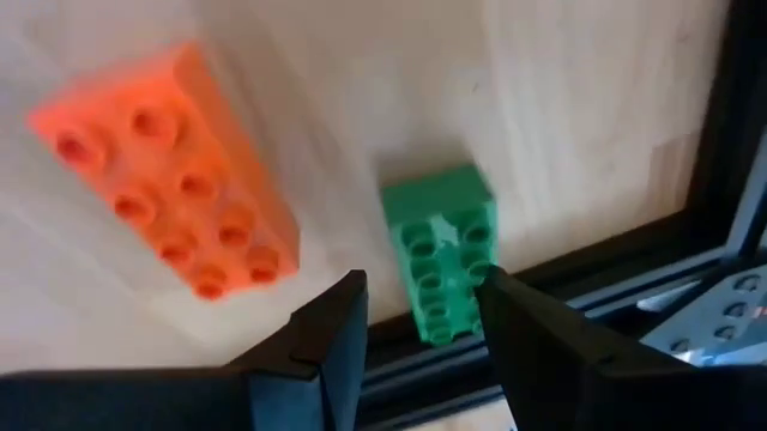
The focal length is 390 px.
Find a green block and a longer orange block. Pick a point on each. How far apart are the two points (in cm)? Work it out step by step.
Green block: at (442, 244), depth ≈ 11.3 cm
Longer orange block: at (168, 168), depth ≈ 8.5 cm
Difference in the image plane ≈ 6.7 cm
Depth difference = 11.3 - 8.5 = 2.8 cm
Straight-line distance = √(difference in the image plane² + depth difference²) = √(6.7² + 2.8²) = 7.3 cm
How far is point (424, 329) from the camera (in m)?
0.14
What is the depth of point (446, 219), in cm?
10.7
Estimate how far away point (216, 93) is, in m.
0.09
